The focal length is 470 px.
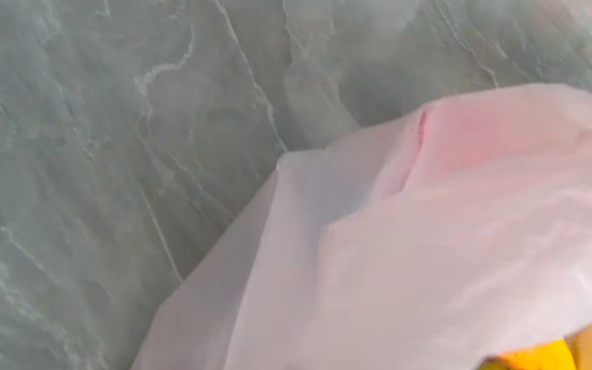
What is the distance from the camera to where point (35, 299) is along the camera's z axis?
0.596 ft

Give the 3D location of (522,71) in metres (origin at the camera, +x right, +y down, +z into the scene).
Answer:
(0.157, -0.074, 0.322)

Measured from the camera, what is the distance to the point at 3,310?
177 millimetres

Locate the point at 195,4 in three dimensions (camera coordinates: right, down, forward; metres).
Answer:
(-0.050, -0.083, 0.228)

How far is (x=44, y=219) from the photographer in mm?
187

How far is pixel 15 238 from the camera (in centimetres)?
18.2

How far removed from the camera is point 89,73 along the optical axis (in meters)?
0.203

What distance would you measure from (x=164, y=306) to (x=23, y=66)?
4.27 inches

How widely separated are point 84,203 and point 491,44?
0.266 m

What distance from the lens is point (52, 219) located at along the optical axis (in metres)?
0.188

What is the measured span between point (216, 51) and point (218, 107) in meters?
0.027

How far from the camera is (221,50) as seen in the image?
0.230 meters

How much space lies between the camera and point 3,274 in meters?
0.179

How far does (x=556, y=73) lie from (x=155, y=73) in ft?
0.931

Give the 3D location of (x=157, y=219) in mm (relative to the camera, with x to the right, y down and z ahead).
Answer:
(-59, 13, 205)

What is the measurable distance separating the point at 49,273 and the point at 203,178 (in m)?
0.070

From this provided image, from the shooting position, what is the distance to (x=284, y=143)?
0.235 m
